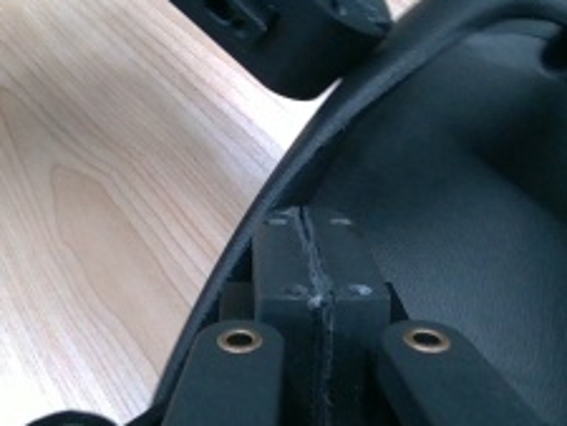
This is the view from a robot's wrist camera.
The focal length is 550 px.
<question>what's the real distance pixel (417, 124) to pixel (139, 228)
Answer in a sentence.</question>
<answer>Pixel (417, 124) and pixel (139, 228) are 9.4 cm apart.</answer>
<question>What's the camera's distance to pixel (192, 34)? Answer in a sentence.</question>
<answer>The camera sees pixel (192, 34) at a depth of 21.5 cm.</answer>
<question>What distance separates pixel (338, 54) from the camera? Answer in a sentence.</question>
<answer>Along the camera's viewing axis, pixel (338, 54) is 10.6 cm out.</answer>
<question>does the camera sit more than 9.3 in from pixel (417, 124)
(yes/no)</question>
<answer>no</answer>
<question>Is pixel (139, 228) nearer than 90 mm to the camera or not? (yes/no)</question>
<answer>no</answer>
